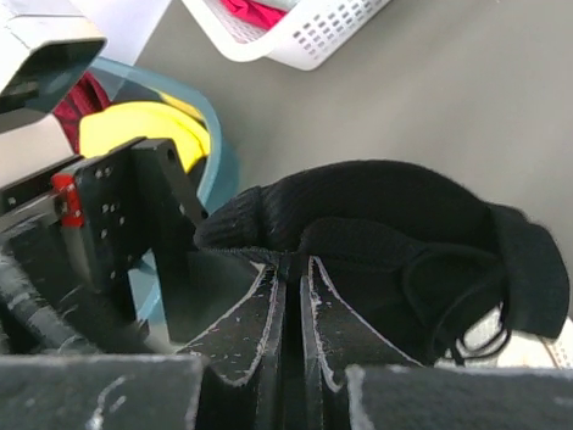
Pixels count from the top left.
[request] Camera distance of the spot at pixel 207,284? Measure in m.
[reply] 0.221 metres
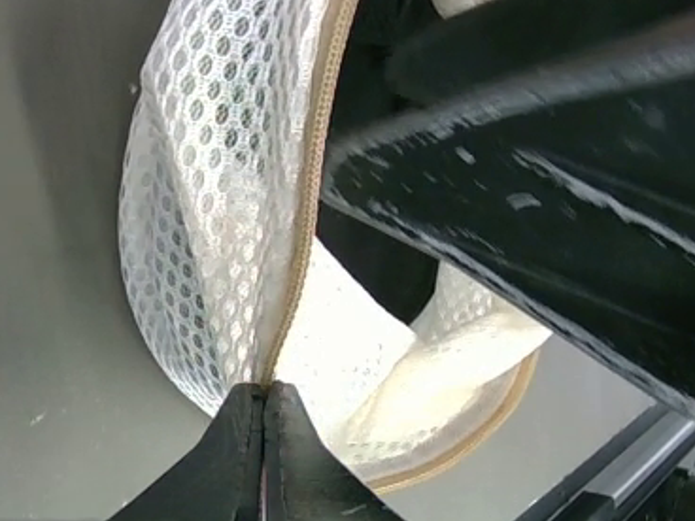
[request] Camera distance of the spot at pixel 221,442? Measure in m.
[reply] 0.106 metres
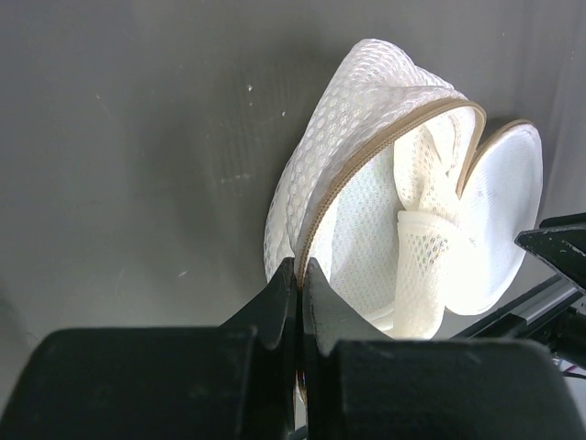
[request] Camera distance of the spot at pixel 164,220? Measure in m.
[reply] 0.162 metres
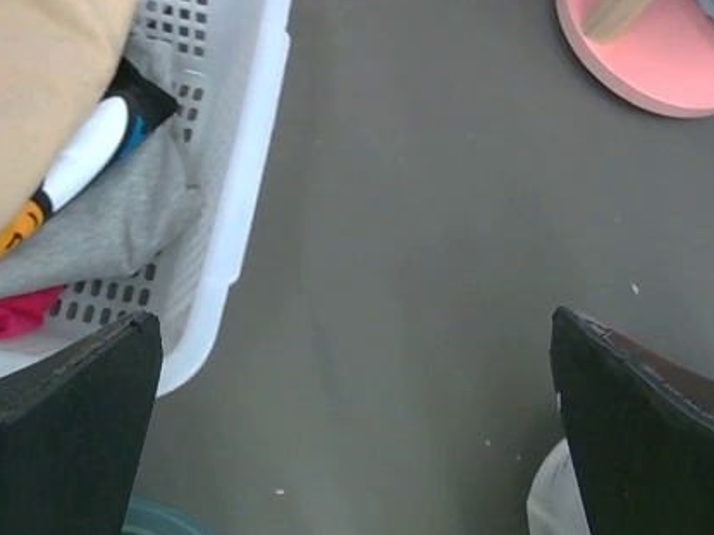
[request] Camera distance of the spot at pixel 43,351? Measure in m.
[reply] 0.313 metres
